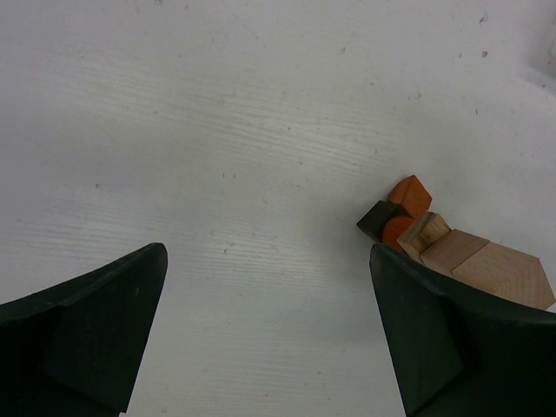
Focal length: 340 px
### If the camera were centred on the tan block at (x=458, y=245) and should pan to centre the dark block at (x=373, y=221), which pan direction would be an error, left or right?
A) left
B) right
B

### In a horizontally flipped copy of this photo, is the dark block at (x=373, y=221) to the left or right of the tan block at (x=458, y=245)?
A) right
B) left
A

